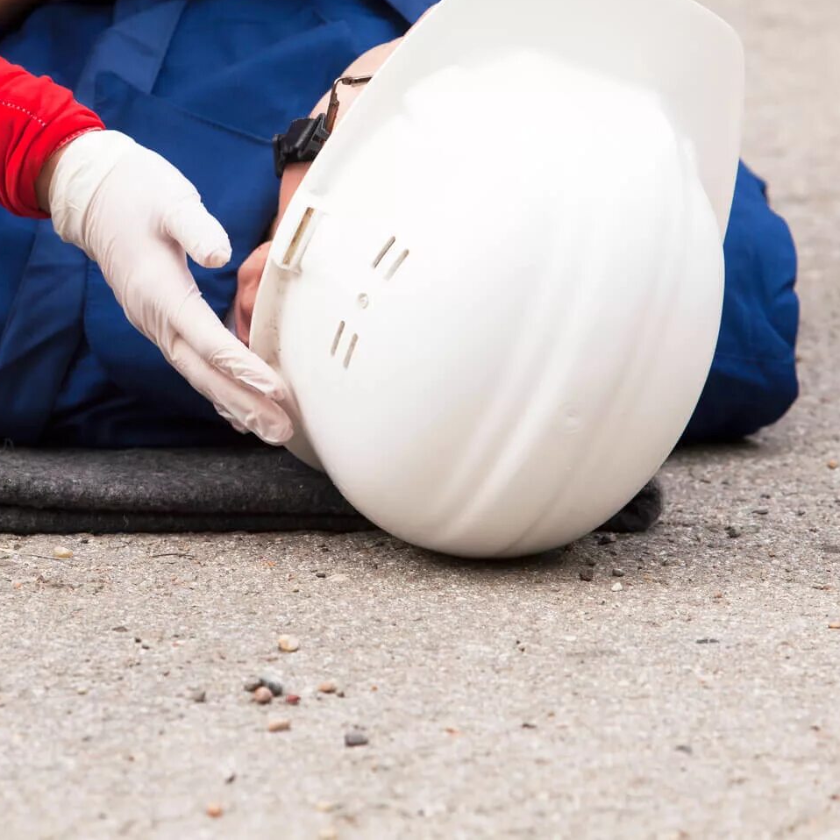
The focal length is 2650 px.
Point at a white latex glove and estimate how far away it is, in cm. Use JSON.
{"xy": [157, 270], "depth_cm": 123.9}
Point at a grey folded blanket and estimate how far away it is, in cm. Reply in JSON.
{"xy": [87, 491], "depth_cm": 131.9}
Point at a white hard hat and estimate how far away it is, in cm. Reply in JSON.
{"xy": [513, 256], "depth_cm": 116.2}
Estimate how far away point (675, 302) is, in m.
1.176
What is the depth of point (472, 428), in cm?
118.2
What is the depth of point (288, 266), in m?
1.241
